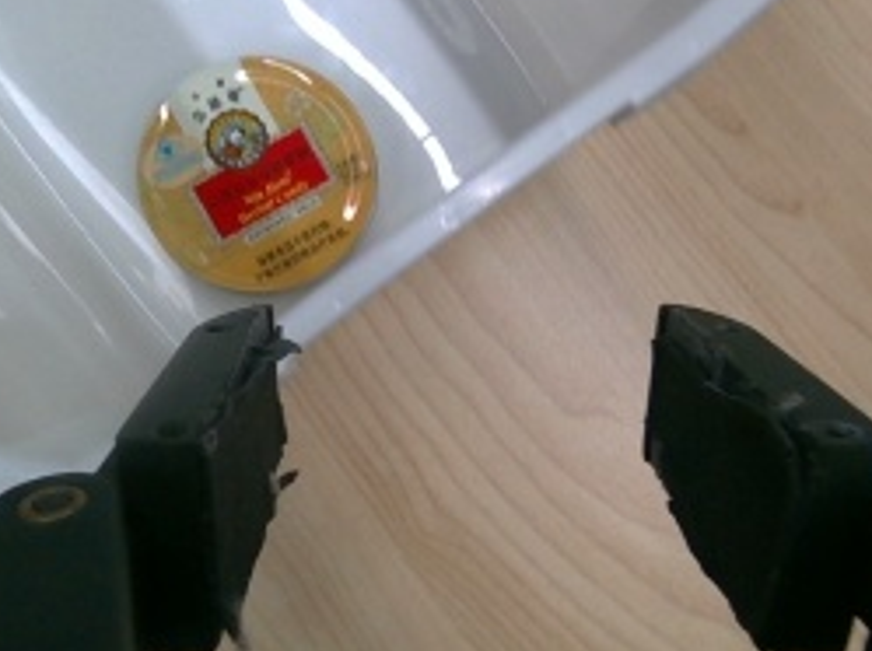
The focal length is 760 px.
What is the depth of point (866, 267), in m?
0.262
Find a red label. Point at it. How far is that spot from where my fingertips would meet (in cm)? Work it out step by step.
Where the fingertips would meet: pixel (465, 365), depth ≈ 11.2 cm
Red label: pixel (257, 169), depth ≈ 22.4 cm
Ahead = object depth - fingertip depth = 22.4 - 11.2 = 11.2 cm
Right of the fingertips ≈ -5.2 cm
Down from the fingertips ≈ -5.1 cm
Total distance = √(ahead² + right² + down²) = √(11.2² + (-5.2)² + (-5.1)²) = 13.4 cm
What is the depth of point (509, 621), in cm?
25.2
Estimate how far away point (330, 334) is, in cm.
24.9
